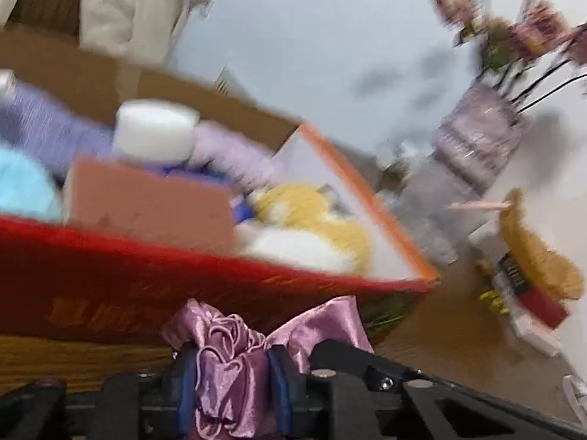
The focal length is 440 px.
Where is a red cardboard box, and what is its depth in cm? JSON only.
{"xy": [12, 277], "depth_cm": 15.7}
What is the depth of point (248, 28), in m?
1.417
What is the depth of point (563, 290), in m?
0.498
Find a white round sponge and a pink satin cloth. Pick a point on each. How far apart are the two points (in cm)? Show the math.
White round sponge: pixel (155, 131), depth ≈ 31.5 cm
Pink satin cloth: pixel (239, 384), depth ≈ 14.0 cm
Offset in the image plane ≈ 14.2 cm
Depth offset = 31.5 − 14.0 = 17.5 cm
Total distance = √(offset in the image plane² + depth offset²) = √(14.2² + 17.5²) = 22.5 cm
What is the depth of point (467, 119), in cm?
63.7
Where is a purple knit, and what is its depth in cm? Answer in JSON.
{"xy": [42, 128], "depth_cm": 26.4}
